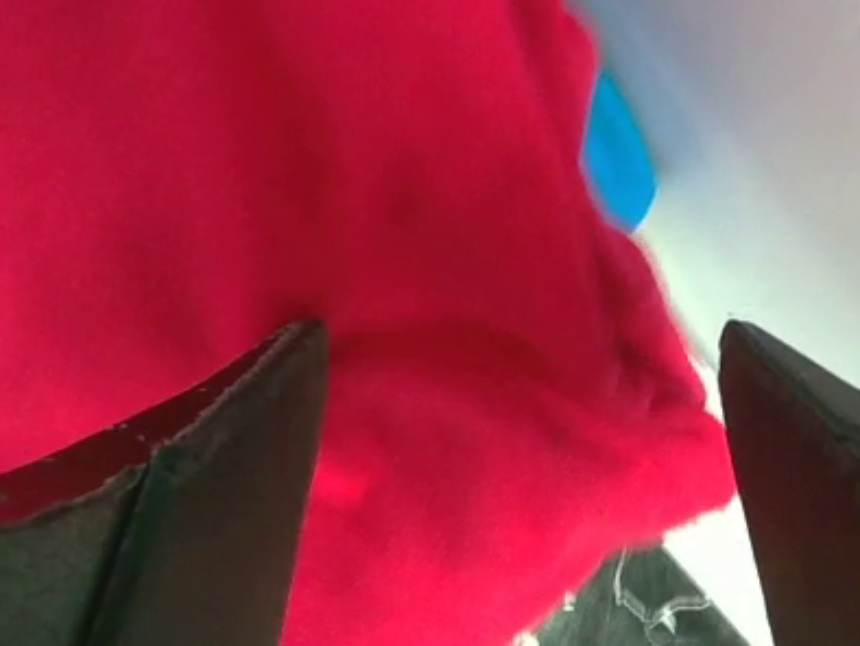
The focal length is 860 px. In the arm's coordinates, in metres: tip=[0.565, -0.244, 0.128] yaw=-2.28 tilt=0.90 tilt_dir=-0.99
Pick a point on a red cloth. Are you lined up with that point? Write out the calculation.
Red cloth: pixel (204, 64)
Where the gripper would land if lowered vertically: (501, 334)
Gap right in the image: about -0.052 m
Gap up in the image: about 0.049 m
Image right, in the arm's axes = (cos(yaw), sin(yaw)) = (cos(-2.28), sin(-2.28)) = (-0.651, -0.759)
Image up, in the arm's axes = (-sin(yaw), cos(yaw)) = (0.759, -0.651)
Move = gap right * image right + gap up * image up = -0.052 * (-0.651, -0.759) + 0.049 * (0.759, -0.651) = (0.071, 0.008) m
Target = tip + move = (0.565, -0.244) + (0.071, 0.008) = (0.636, -0.236) m
Distance to move = sqrt(0.071^2 + 0.008^2) = 0.071 m
Lined up (within 0.02 m)? 0.071 >= 0.02, so no
